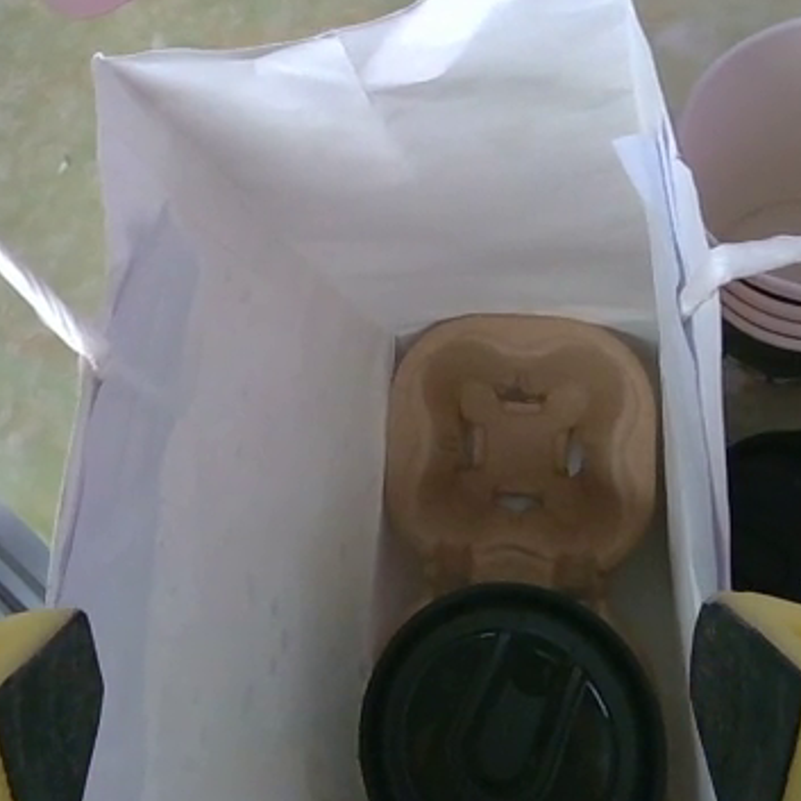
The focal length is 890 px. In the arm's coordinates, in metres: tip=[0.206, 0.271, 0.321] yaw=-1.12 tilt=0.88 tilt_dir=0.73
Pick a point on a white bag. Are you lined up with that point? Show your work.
White bag: pixel (318, 198)
Spot straight below the gripper: (594, 654)
Gap right in the image: about -0.053 m
Gap up in the image: about 0.119 m
Image right, in the arm's axes = (cos(yaw), sin(yaw)) = (cos(-1.12), sin(-1.12)) = (0.436, -0.900)
Image up, in the arm's axes = (-sin(yaw), cos(yaw)) = (0.900, 0.436)
Move = gap right * image right + gap up * image up = -0.053 * (0.436, -0.900) + 0.119 * (0.900, 0.436) = (0.084, 0.100) m
Goal = tip + move = (0.206, 0.271) + (0.084, 0.100) = (0.290, 0.371) m
Length of the move = sqrt(0.084^2 + 0.100^2) = 0.131 m
Lined up (within 0.02 m)? 0.131 >= 0.02, so no
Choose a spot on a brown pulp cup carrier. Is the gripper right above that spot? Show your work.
Brown pulp cup carrier: pixel (520, 418)
Spot straight below the gripper: (594, 654)
Gap right in the image: about -0.035 m
Gap up in the image: about 0.100 m
Image right, in the arm's axes = (cos(yaw), sin(yaw)) = (cos(-1.12), sin(-1.12)) = (0.436, -0.900)
Image up, in the arm's axes = (-sin(yaw), cos(yaw)) = (0.900, 0.436)
Move = gap right * image right + gap up * image up = -0.035 * (0.436, -0.900) + 0.100 * (0.900, 0.436) = (0.075, 0.075) m
Goal = tip + move = (0.206, 0.271) + (0.075, 0.075) = (0.281, 0.346) m
Length of the move = sqrt(0.075^2 + 0.075^2) = 0.106 m
Lined up (within 0.02 m)? 0.106 >= 0.02, so no
